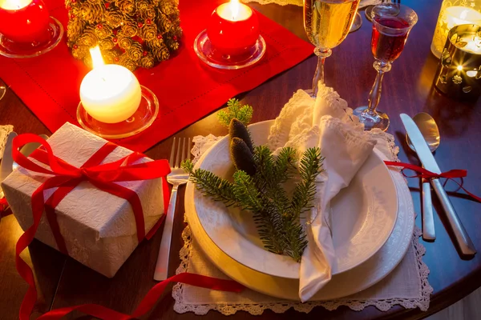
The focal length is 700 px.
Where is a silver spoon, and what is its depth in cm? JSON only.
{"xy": [426, 194], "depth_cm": 91.2}
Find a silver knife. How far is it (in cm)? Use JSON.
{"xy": [438, 186], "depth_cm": 91.9}
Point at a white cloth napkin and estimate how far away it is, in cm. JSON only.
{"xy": [336, 166], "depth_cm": 86.8}
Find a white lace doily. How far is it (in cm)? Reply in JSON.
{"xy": [261, 302], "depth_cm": 80.9}
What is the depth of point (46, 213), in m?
0.81
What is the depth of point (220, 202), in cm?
84.5
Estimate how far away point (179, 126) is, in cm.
102.4
